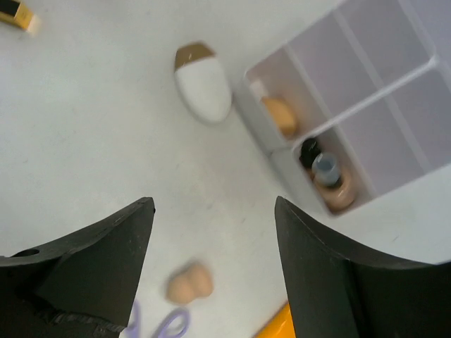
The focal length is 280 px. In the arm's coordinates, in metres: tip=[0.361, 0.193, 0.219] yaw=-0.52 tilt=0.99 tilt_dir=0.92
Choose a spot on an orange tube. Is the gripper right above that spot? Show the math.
Orange tube: at (280, 327)
Going straight down, the gripper lands at: (189, 199)
Offset right in the image ≈ 0.116 m
Offset up in the image ≈ -0.160 m
Image right, in the arm's axes = (cos(yaw), sin(yaw)) = (cos(-0.52), sin(-0.52)) = (0.868, -0.497)
Image up, in the arm's axes = (-sin(yaw), cos(yaw)) = (0.497, 0.868)
Move = offset right × image right + offset up × image up = 0.116 × (0.868, -0.497) + (-0.160) × (0.497, 0.868) = (0.021, -0.197) m
Goal = tip + move = (0.361, 0.193) + (0.021, -0.197) = (0.382, -0.004) m
Distance to move = √(0.021² + (-0.197)²) = 0.198 m
Lined up (within 0.02 m)? 0.198 ≥ 0.02, so no
